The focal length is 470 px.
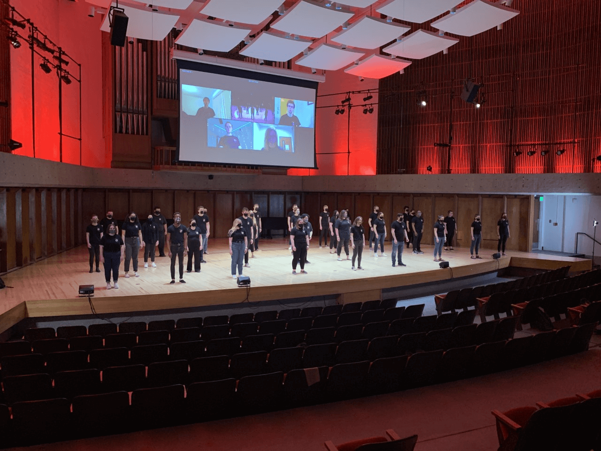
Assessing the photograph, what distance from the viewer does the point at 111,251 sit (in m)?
9.28

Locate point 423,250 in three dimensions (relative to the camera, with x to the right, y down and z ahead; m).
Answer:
(4.43, 0.90, 16.77)

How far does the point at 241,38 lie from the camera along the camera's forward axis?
504 inches

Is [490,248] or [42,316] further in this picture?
[490,248]

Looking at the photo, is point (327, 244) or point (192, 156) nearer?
point (192, 156)

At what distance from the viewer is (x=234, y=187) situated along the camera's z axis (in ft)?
65.5

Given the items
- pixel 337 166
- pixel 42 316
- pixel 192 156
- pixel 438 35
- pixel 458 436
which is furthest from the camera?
pixel 337 166

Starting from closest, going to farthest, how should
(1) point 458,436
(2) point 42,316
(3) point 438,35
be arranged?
1. (1) point 458,436
2. (2) point 42,316
3. (3) point 438,35

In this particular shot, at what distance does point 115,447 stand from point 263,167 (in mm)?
17107

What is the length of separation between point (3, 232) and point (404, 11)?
10710 millimetres

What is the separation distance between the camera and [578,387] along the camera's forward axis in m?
5.30

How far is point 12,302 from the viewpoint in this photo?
26.7 feet

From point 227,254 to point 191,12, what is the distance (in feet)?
27.6

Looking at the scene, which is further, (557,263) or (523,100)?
(523,100)

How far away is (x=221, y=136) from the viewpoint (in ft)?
50.8

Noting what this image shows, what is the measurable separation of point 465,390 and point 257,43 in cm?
1112

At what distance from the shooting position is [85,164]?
56.3 ft

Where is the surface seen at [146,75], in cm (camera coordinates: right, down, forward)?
(-570, -554, 1723)

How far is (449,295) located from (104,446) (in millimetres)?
7127

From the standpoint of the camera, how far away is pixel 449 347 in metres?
6.20

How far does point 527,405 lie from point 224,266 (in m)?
8.86

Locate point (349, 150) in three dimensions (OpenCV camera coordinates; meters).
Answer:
(2.24, -3.45, 21.33)

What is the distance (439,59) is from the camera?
19328 mm
